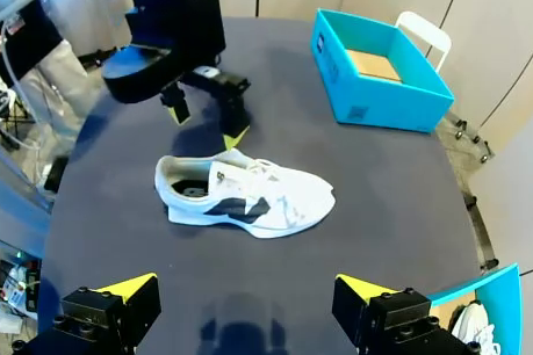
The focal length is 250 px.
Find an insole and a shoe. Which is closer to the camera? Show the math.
Insole: pixel (191, 188), depth: about 40.2 cm
Shoe: pixel (263, 197), depth: about 35.6 cm
Comparison: 35.6 < 40.2
Closer: shoe
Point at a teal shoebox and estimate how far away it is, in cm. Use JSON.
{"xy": [412, 104], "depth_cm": 44.7}
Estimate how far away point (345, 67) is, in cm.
44.9
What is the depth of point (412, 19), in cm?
111.7
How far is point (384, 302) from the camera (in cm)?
7.3
